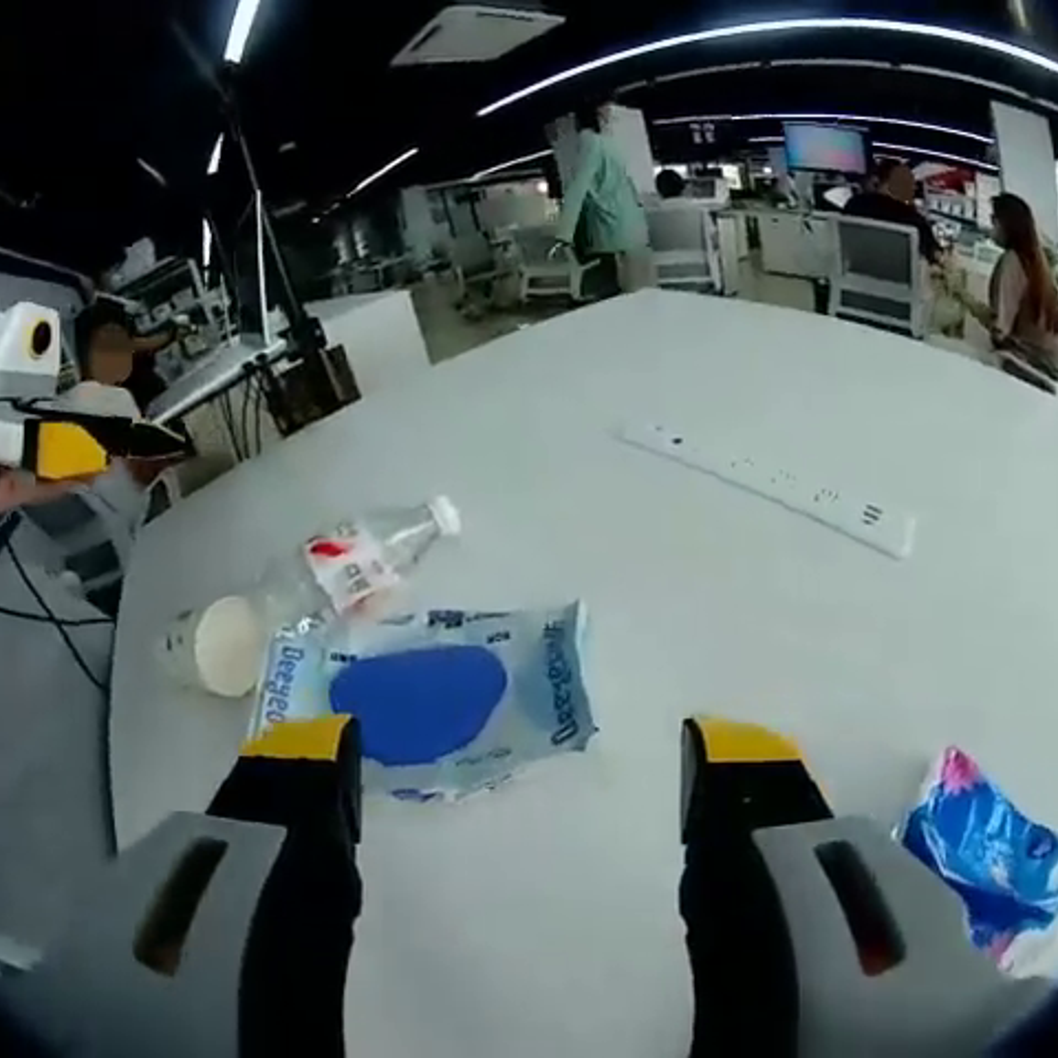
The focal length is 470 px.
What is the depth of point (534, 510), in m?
0.388
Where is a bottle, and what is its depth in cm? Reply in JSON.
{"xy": [344, 567], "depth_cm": 30.9}
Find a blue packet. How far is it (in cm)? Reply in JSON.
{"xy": [463, 695], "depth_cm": 24.6}
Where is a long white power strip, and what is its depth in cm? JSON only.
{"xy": [873, 523], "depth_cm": 28.1}
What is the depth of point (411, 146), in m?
4.005
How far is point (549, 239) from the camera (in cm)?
274.3
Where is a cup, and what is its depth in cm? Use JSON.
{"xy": [212, 644], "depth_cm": 25.9}
